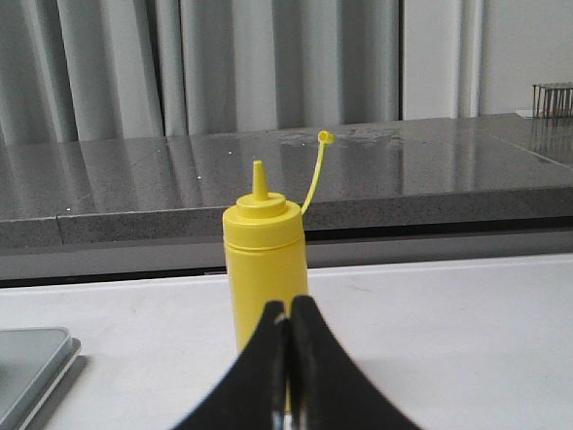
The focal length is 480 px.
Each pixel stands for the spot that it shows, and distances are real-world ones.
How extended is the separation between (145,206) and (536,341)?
48.9 cm

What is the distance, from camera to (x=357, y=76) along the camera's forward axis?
1200 mm

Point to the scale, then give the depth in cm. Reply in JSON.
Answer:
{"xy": [24, 376], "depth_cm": 41.5}

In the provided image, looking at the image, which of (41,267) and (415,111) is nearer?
(41,267)

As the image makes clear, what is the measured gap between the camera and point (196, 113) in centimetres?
119.8

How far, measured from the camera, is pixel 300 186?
2.292 feet

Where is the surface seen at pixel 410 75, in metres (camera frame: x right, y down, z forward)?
(0.305, -0.344, 1.177)

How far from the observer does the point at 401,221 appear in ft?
2.06

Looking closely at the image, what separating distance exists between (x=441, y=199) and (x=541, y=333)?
19.9 cm

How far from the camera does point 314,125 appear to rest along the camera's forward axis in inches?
49.75

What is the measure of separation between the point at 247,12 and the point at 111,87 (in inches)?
15.36

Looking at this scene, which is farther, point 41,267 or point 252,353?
point 41,267

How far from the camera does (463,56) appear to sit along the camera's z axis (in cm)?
114.6

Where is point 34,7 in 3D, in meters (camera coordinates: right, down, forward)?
(-0.586, -0.484, 1.116)

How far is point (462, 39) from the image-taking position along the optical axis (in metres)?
1.13

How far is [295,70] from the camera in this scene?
3.987ft

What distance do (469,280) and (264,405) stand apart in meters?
0.57

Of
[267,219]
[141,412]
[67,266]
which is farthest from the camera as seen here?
[67,266]
